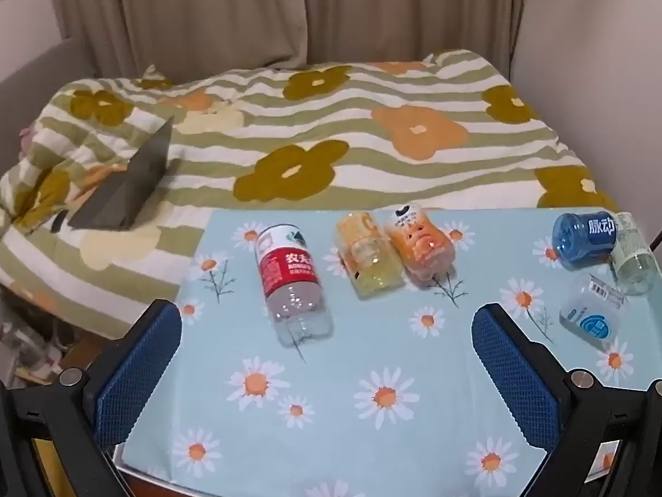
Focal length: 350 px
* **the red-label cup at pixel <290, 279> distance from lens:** 0.35 m
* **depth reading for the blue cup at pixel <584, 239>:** 0.36 m
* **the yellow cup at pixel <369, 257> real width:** 0.06 m
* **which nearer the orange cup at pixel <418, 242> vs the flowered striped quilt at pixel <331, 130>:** the orange cup
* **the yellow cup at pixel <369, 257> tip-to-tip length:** 0.10 m
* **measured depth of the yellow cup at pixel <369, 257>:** 0.37 m
